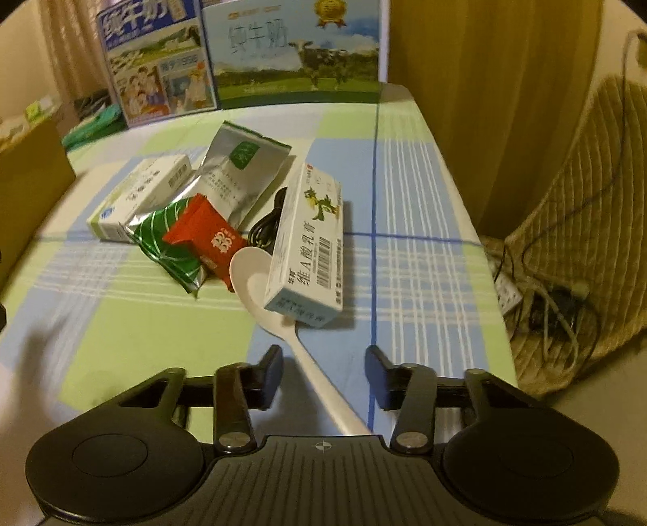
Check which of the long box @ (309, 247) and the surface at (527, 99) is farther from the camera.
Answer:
surface at (527, 99)
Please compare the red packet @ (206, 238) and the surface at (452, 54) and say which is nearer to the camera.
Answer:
red packet @ (206, 238)
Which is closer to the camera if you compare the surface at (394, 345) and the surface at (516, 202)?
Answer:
surface at (394, 345)
